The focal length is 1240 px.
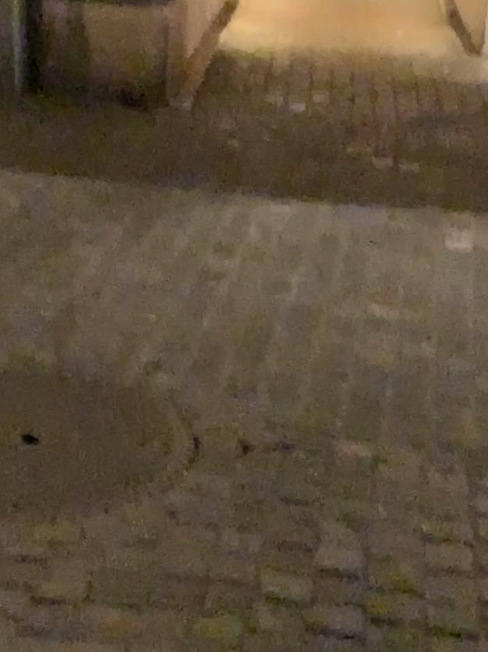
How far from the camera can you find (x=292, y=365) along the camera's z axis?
10.5ft

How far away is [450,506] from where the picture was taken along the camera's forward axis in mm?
2574

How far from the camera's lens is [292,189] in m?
4.59

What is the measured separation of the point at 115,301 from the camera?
3.55 m

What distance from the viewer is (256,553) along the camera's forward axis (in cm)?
235

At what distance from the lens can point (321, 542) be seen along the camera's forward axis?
7.90 ft

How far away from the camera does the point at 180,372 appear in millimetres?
3145
